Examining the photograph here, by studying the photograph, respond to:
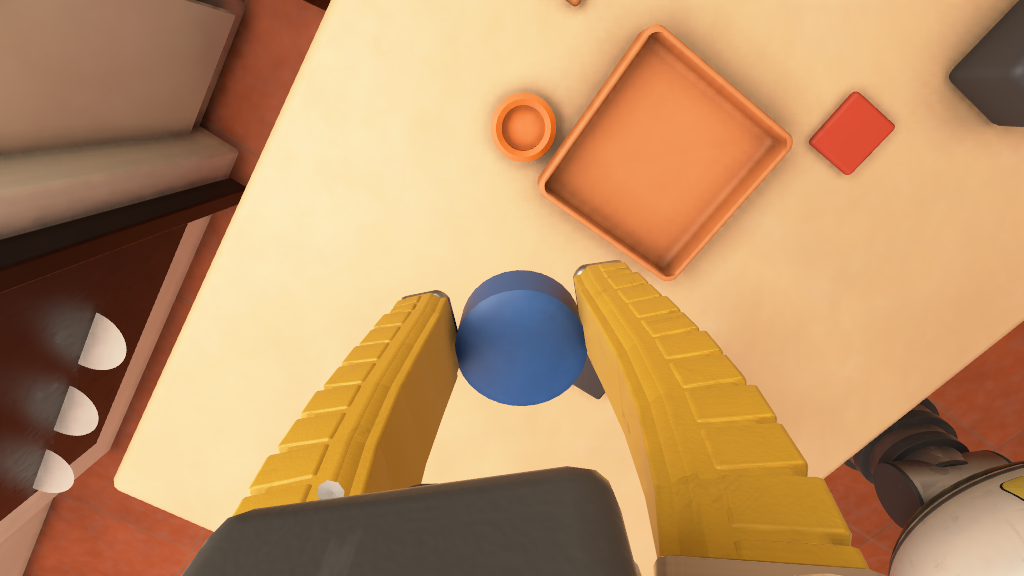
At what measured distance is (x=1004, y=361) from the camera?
1297 millimetres

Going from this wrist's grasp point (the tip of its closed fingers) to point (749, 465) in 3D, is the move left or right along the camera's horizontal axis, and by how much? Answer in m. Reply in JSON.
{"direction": "right", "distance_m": 0.035}

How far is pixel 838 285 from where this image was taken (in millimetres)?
436

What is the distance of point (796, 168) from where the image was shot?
1.296 feet

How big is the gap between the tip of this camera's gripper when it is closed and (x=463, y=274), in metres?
0.27

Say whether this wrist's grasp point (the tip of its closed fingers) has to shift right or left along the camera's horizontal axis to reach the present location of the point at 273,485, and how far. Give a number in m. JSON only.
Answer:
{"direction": "left", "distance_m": 0.046}

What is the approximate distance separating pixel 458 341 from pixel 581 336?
0.144 feet

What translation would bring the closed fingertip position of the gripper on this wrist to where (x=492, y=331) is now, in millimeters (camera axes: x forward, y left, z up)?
(-10, 8, -5)

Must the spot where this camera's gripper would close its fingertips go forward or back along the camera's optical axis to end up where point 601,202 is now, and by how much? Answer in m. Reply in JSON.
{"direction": "forward", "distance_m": 0.235}

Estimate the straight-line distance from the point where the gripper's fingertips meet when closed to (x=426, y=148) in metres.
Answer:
0.27

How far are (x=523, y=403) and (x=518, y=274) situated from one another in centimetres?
4.9

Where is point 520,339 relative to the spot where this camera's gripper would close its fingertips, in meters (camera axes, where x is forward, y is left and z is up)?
(-0.008, -0.002, -0.008)

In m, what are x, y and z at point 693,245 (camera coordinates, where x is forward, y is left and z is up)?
(0.400, -0.160, 0.037)

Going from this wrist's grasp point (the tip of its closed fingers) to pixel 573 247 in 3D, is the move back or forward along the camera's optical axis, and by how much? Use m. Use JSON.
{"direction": "forward", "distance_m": 0.256}

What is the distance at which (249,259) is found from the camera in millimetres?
434

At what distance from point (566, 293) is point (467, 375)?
0.157ft

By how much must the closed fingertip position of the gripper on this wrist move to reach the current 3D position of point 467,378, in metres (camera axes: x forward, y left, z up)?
(-0.001, 0.018, -0.023)

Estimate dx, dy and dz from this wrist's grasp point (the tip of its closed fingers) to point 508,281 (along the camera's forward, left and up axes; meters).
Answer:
(-0.005, 0.003, 0.013)

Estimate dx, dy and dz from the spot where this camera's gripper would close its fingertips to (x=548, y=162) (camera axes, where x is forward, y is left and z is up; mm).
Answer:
(222, -30, 119)

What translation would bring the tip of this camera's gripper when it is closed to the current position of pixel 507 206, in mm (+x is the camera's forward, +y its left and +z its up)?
(242, 6, 84)
